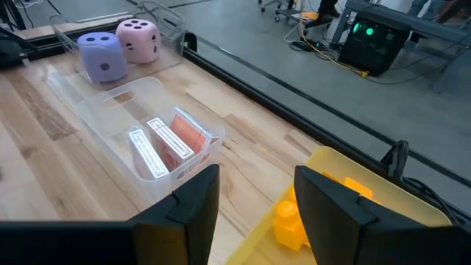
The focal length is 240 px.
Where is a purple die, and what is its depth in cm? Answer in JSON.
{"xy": [104, 59], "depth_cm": 49.2}
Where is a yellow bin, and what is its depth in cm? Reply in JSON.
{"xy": [260, 251], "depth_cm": 31.1}
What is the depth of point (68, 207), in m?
0.32
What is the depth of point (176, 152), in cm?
32.4
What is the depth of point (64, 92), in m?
0.49
